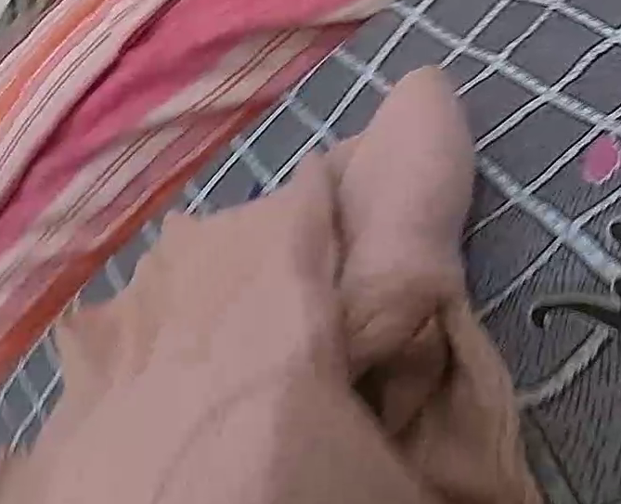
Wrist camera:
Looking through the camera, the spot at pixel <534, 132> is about 20 cm away.
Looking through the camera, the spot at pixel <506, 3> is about 26 cm away.
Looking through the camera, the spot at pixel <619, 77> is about 19 cm away.
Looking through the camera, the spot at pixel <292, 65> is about 36 cm away.
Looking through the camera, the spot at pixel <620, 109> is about 18 cm away.
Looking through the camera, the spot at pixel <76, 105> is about 39 cm away.
